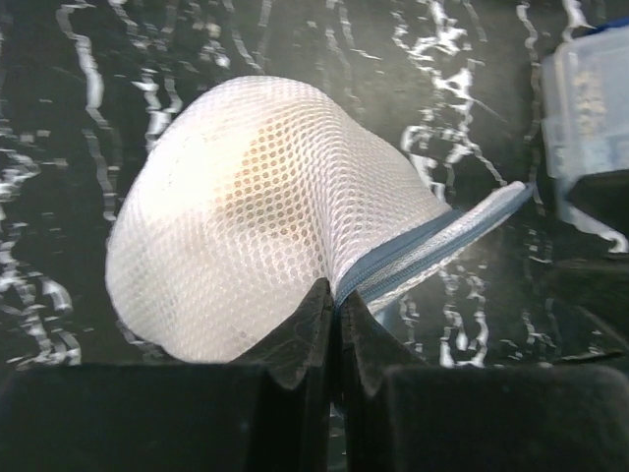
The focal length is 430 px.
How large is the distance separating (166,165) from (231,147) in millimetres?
29

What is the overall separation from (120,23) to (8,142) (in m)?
0.118

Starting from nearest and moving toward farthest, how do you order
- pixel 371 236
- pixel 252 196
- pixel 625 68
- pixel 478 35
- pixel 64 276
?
pixel 371 236, pixel 252 196, pixel 625 68, pixel 478 35, pixel 64 276

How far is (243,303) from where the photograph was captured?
0.158 meters

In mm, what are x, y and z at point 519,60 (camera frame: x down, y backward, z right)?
(-132, -309, 154)

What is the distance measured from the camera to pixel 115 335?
0.345m

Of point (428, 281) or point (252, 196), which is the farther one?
point (428, 281)

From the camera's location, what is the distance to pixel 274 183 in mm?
157

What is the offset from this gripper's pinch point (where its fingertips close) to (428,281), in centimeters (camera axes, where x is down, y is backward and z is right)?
(1.8, -18.9, 8.4)

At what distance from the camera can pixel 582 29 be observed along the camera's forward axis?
0.305 metres

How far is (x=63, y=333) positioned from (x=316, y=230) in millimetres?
292

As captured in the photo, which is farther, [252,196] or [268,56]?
[268,56]

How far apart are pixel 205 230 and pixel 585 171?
0.264 m

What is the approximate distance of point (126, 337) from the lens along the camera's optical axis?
346 mm

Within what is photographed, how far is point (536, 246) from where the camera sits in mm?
334

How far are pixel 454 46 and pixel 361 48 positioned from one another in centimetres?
6.9

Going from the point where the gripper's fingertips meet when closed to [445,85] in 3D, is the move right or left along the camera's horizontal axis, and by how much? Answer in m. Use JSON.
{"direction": "right", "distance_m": 0.091}

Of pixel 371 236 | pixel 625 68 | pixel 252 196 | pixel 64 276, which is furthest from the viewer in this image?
pixel 64 276

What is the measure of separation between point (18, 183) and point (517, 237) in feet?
1.258

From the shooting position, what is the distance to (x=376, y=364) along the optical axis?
77 mm

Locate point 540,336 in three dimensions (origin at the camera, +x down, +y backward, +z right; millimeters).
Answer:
(86, -347, 192)

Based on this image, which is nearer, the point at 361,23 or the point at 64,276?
the point at 361,23

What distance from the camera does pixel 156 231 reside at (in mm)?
171

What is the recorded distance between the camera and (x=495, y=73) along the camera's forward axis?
311mm

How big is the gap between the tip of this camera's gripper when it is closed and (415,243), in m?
0.032

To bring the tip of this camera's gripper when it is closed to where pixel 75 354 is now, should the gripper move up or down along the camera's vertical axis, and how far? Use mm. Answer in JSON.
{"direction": "down", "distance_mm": 75}

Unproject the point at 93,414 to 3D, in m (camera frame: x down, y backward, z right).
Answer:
(0.013, -0.032, -0.016)
